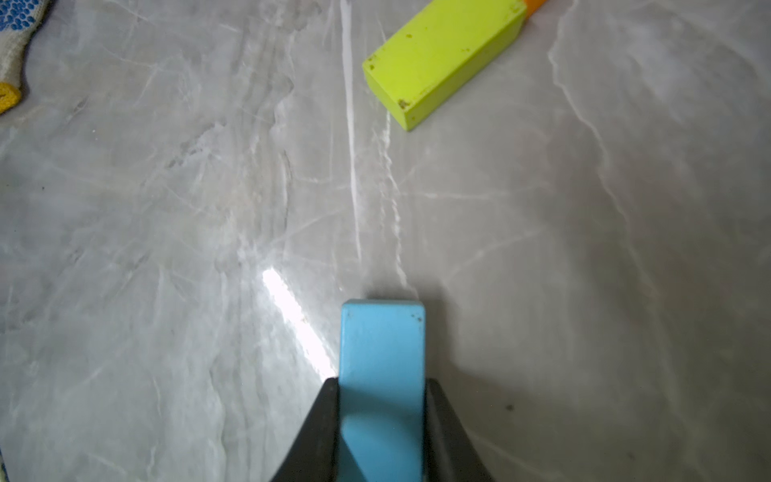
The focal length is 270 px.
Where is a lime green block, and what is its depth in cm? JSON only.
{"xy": [456, 35], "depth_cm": 10.7}
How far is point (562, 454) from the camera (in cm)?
9.2
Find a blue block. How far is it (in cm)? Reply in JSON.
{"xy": [381, 327], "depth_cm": 8.9}
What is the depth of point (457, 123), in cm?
11.7
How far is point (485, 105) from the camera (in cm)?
11.6
